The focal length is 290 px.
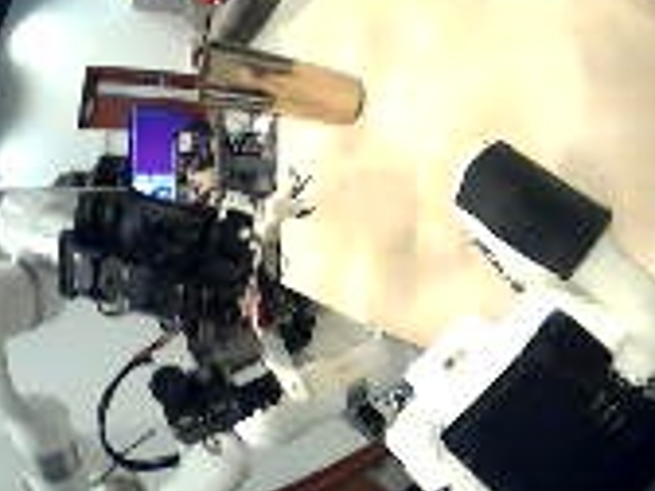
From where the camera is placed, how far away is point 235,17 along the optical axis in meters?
2.471

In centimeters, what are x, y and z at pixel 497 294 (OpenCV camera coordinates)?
(21.1, 6.5, 33.7)

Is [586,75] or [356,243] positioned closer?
[586,75]

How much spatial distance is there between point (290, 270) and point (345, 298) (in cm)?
24.9

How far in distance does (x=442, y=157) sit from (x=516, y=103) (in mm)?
126

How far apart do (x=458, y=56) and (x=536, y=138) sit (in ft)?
0.539

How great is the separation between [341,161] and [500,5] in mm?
394

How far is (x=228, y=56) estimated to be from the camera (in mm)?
365

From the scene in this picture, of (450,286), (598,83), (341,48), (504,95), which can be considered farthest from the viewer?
(341,48)

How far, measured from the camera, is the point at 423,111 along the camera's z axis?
39.8 cm

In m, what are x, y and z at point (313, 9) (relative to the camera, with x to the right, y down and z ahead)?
(-0.043, -0.595, 0.611)

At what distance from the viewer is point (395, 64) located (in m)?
0.427

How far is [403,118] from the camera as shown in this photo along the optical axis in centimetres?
43.1

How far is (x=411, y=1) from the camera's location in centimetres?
37.7

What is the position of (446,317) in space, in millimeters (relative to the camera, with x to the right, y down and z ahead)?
(170, 107, 406)

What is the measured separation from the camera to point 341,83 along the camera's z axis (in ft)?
1.525

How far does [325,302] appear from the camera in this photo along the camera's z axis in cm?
67.7

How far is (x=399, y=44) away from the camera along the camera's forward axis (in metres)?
0.414

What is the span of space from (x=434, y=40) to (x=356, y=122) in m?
0.209

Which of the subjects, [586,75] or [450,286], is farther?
[450,286]

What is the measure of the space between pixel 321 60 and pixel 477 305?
1.965 ft

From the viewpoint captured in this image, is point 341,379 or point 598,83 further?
point 341,379

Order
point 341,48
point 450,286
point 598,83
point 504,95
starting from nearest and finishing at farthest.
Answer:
point 598,83 < point 504,95 < point 450,286 < point 341,48
